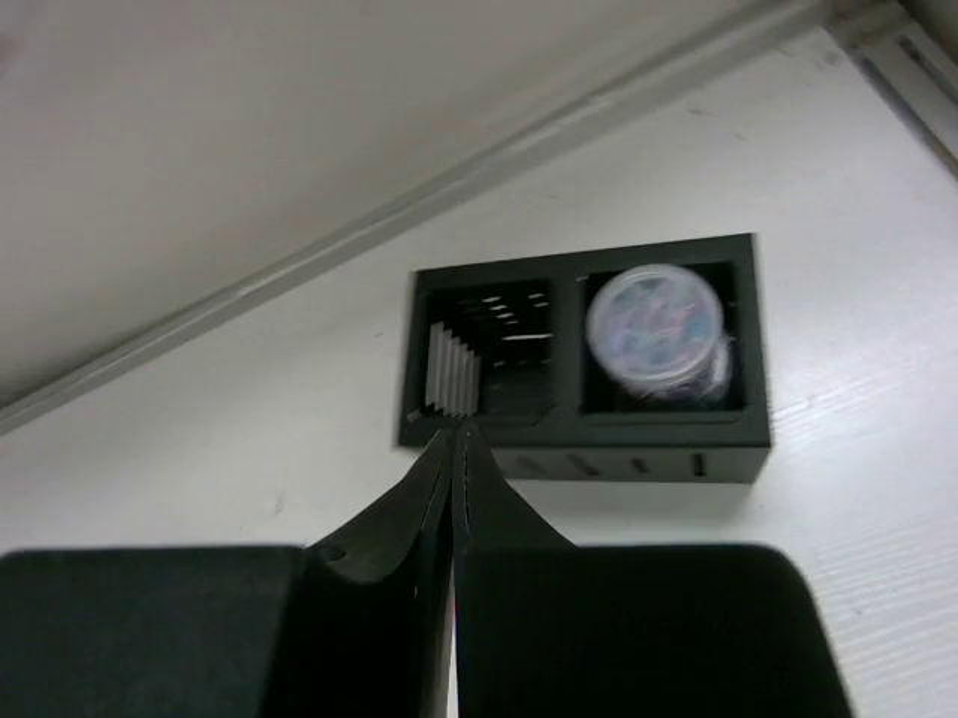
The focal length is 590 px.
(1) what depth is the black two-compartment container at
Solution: Along the camera's viewing axis, the black two-compartment container is 29.0 cm out.
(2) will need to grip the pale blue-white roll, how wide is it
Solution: A grasp on the pale blue-white roll requires a jaw opening of about 6.4 cm.
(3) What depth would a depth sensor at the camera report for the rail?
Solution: The range from the camera to the rail is 44.0 cm.
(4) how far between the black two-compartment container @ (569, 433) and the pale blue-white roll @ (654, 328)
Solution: The distance of the black two-compartment container from the pale blue-white roll is about 6.5 cm.
